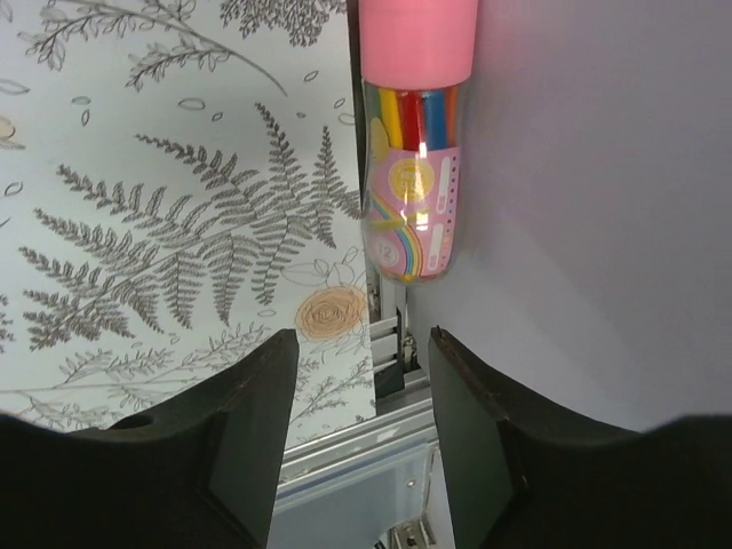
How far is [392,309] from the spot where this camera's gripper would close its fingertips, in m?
0.146

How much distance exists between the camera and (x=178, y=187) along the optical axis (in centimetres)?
17.3

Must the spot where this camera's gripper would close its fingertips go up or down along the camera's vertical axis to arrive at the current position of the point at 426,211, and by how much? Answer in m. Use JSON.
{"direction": "up", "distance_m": 0.048}

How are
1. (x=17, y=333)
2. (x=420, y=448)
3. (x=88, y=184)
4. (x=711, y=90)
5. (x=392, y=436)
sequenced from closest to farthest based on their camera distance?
(x=711, y=90) → (x=88, y=184) → (x=17, y=333) → (x=392, y=436) → (x=420, y=448)

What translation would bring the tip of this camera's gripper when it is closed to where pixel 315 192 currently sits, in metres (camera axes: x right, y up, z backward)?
(-0.021, 0.057, -0.048)

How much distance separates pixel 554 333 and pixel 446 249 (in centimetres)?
5.9

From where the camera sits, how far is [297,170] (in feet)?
0.614

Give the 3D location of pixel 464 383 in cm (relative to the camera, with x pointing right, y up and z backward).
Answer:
(2.1, -2.2, -9.5)

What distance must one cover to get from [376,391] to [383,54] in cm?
24.9

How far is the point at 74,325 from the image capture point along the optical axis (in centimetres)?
19.5

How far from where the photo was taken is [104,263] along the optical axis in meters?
0.181

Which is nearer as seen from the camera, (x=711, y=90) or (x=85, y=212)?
(x=711, y=90)

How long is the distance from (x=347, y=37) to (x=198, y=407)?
138 millimetres

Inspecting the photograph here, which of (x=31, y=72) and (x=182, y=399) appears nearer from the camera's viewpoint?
(x=182, y=399)

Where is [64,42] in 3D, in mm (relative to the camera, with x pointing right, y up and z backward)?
(-90, 71, -133)

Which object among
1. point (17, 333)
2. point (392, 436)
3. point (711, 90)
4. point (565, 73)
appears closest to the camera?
point (711, 90)

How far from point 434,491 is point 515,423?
447 mm

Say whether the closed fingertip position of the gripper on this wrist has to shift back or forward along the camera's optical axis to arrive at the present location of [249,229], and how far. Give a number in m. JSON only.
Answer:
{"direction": "forward", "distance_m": 0.047}

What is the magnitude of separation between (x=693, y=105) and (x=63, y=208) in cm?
19.5

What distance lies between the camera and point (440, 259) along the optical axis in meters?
0.209

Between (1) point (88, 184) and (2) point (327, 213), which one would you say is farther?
(2) point (327, 213)

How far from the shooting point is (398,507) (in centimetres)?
46.9

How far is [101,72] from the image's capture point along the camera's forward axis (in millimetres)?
141

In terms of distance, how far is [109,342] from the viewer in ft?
0.679

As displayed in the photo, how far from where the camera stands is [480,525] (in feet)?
0.264

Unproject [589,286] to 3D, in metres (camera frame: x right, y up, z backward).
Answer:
(0.076, -0.002, -0.152)

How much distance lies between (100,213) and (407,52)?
0.127m
